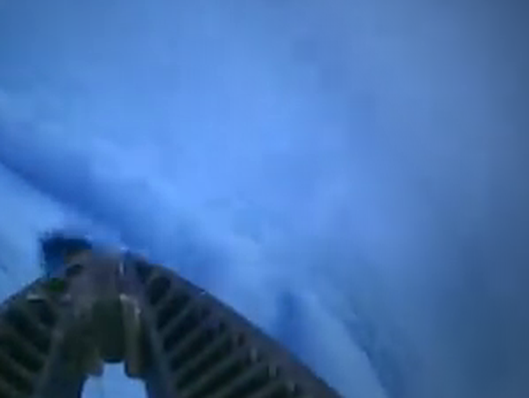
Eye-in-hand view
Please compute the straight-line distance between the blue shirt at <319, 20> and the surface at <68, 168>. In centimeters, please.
5.2
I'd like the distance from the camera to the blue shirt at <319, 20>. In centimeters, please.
14.1
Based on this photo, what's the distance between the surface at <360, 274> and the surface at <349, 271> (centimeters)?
0.2
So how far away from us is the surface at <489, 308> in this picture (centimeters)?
16.3
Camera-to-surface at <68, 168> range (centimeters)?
14.3
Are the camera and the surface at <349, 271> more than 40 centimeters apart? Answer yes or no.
No
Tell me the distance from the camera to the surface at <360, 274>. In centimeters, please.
15.8
